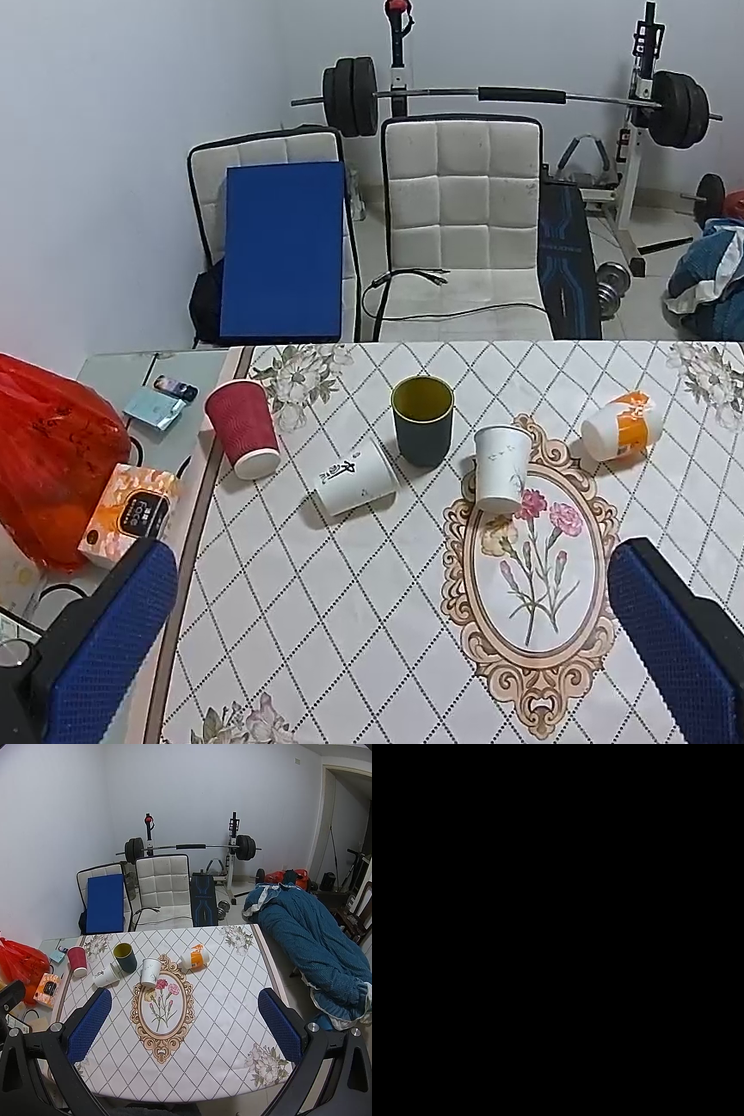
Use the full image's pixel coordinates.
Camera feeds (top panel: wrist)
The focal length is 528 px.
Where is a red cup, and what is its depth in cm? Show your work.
Position in the image: (241, 427)
Edge pixels: (226, 383), (268, 475)
Size in the image = √((268 - 226)² + (475 - 383)²) = 101 px
Actual size ≈ 12.9 cm
Depth = focal length × actual size / size in the image = 528 × 12.9 / 101 = 67.4 cm
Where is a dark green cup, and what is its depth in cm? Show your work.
Position in the image: (422, 417)
Edge pixels: (422, 375), (422, 468)
Size in the image = 468 - 375 = 93 px
Actual size ≈ 11.4 cm
Depth = focal length × actual size / size in the image = 528 × 11.4 / 93 = 64.7 cm
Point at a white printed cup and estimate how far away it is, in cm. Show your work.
Position in the image: (354, 479)
Edge pixels: (322, 515), (388, 459)
Size in the image = √((388 - 322)² + (515 - 459)²) = 87 px
Actual size ≈ 10.0 cm
Depth = focal length × actual size / size in the image = 528 × 10.0 / 87 = 60.7 cm
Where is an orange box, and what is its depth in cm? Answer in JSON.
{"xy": [131, 510], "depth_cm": 57.1}
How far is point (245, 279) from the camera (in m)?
1.192
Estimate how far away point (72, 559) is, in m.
0.551
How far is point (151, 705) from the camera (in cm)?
46.0
